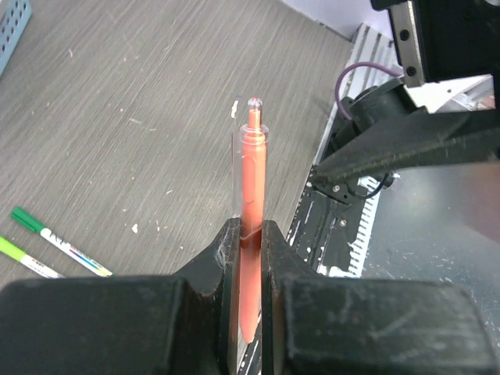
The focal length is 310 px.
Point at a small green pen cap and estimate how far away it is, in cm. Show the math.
Position in the image: (19, 215)
Endpoints: (13, 210), (41, 231)
Size in pixels = sqrt((41 - 13)^2 + (231 - 210)^2) = 35 px
Physical size: about 3.8 cm
Depth = focal length * physical size / size in pixels = 310 * 3.8 / 35 = 33.7 cm
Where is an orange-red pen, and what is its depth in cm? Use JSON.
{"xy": [252, 133], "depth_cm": 11.9}
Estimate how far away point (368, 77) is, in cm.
59.8
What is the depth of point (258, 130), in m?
0.12
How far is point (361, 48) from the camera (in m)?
0.62
